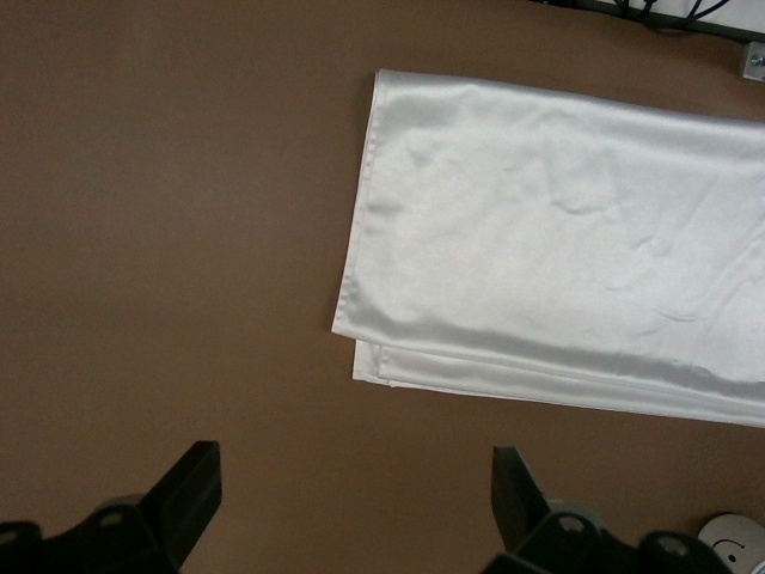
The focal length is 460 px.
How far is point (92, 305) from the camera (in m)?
0.543
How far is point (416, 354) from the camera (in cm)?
54.6
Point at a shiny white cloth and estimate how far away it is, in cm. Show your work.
Location: (556, 248)
Endpoints: (545, 401), (579, 96)
Apparent size = √((579 − 545)² + (401 − 96)²) = 307 px
True size ≈ 35.9 cm
Depth = focal length × true size / apparent size = 460 × 35.9 / 307 = 53.8 cm
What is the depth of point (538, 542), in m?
0.100
